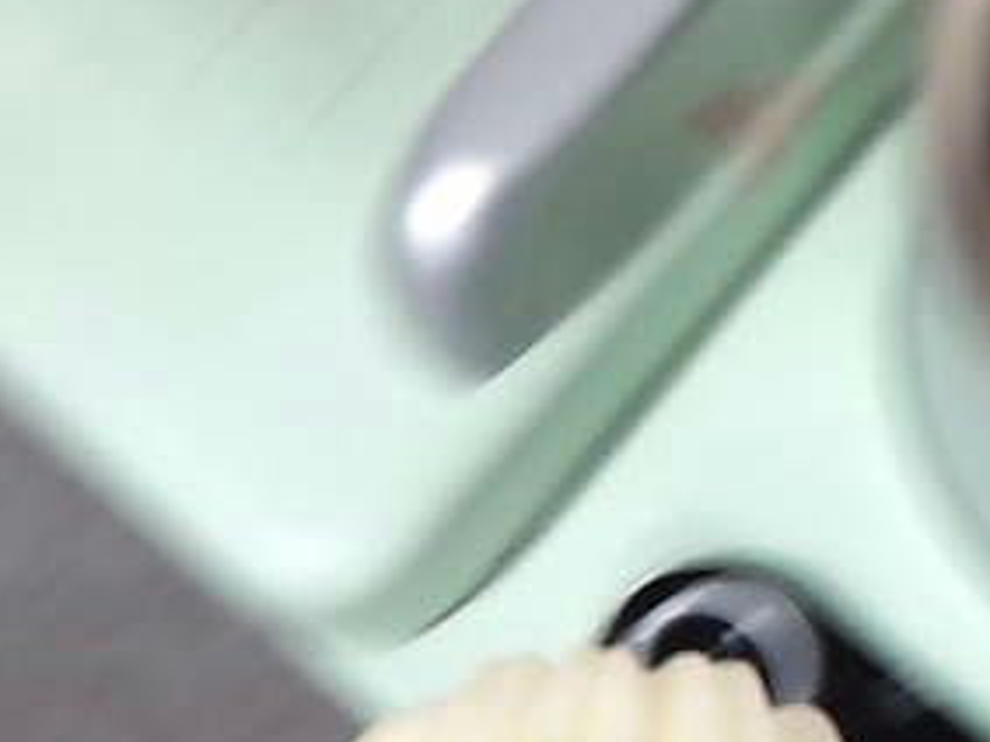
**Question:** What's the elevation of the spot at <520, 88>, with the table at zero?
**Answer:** 5.0 in.

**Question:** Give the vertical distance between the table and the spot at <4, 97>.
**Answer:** 3.5 in.

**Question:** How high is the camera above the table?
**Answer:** 13.4 in.

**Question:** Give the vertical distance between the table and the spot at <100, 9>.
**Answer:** 3.5 in.

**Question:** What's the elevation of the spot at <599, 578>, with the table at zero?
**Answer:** 2.2 in.

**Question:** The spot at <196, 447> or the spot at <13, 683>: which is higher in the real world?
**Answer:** The spot at <196, 447>.

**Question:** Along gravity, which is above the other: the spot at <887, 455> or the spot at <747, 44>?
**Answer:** The spot at <747, 44>.

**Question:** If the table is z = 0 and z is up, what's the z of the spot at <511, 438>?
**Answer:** 3.3 in.

